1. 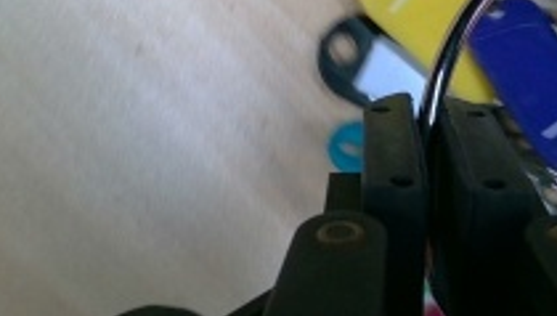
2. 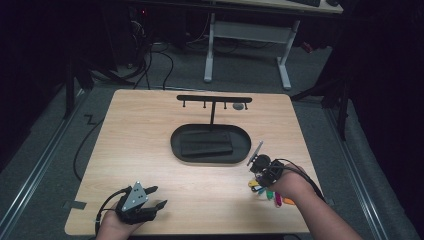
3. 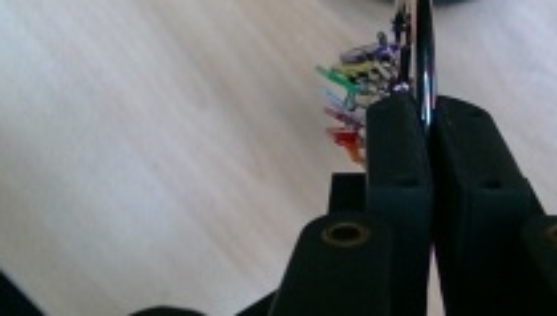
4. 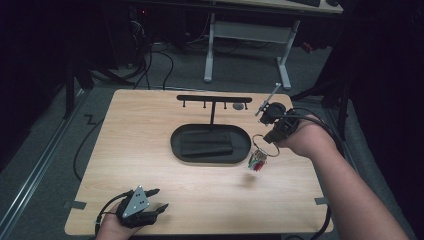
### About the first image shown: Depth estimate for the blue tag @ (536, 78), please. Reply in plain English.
I'd say 0.115 m.

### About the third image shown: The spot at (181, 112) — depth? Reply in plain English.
Somewhere near 0.315 m.

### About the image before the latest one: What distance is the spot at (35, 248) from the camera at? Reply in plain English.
Approximately 0.328 m.

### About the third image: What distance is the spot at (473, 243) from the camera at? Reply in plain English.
Its depth is about 0.077 m.

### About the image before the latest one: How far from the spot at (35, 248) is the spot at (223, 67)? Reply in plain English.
Straight line: 0.136 m.

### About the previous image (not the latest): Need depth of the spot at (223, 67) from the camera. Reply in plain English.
0.310 m from the camera.

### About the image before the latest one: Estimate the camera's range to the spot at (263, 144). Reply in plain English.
Looks like 0.316 m.

